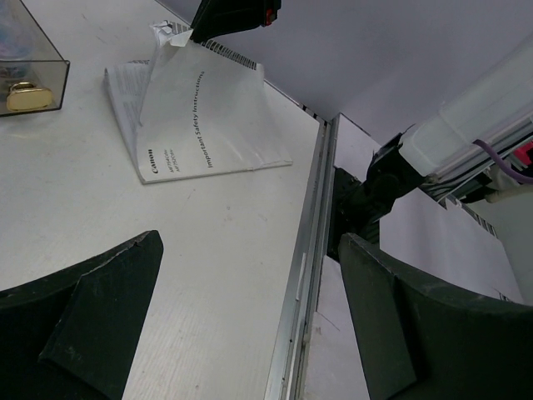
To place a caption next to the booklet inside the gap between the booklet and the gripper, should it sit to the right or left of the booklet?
Right
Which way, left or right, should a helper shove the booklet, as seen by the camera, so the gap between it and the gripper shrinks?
Right
